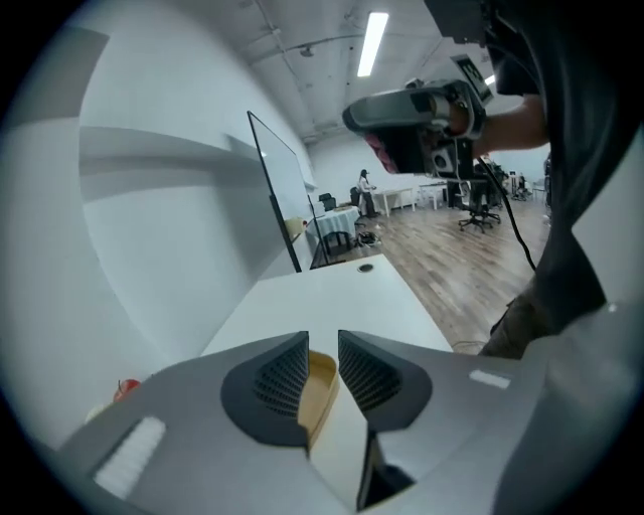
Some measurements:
camera distance: pixel (284, 190) less than pixel (359, 322)?
nope

Distance, pixel (284, 190) to pixel (359, 322) (inches)? A rough figure will do.
37

I want to know how far pixel (349, 368) is from the camera. Answer in inches. A rough figure will do.
3

For this photo, is pixel (388, 144) or pixel (190, 340) closer to the camera?
pixel (388, 144)

What's the camera's distance to pixel (299, 118) (inches)? A rough figure will do.
82

